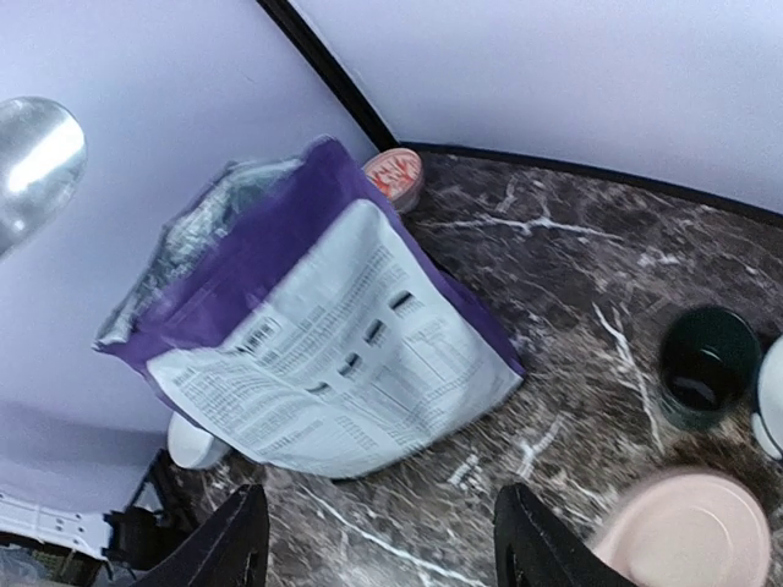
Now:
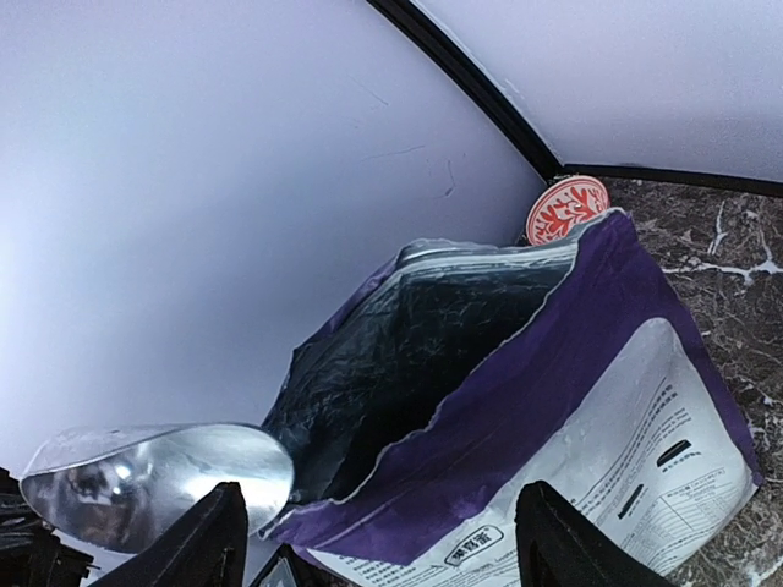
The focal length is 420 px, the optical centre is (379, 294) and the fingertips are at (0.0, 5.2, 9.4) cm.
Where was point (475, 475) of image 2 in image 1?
[255, 276]
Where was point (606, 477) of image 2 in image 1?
[344, 299]
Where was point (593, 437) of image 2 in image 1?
[329, 266]
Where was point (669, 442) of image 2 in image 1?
[394, 289]
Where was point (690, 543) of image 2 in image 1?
[446, 395]
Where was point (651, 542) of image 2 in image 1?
[409, 385]
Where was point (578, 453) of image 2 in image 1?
[319, 274]
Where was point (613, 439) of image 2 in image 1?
[344, 271]
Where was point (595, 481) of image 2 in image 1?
[336, 299]
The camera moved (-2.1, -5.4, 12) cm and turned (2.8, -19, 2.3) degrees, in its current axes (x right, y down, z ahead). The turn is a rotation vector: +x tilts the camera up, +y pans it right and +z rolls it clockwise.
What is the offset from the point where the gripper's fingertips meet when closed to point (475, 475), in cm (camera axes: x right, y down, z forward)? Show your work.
Same point in image 1: (255, 276)
Lens distortion: too large to triangulate
Depth by eye ≈ 10.7 cm
Right of the camera ≈ 2.7 cm
Down from the camera ≈ 5.0 cm
Offset = (right, down, depth) - fingertips = (2.7, 5.0, 10.7) - (0.0, 5.2, 9.4) = (2.7, -0.2, 1.3) cm
Between the fingers? maybe
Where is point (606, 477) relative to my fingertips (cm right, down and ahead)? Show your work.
Same point in image 1: (344, 299)
Lens distortion: too large to triangulate
Depth by eye ≈ 12.3 cm
Right of the camera ≈ 7.9 cm
Down from the camera ≈ 6.4 cm
Offset = (right, down, depth) - fingertips = (7.9, 6.4, 12.3) - (0.0, 5.2, 9.4) = (7.9, 1.2, 2.9) cm
Between the fingers? no
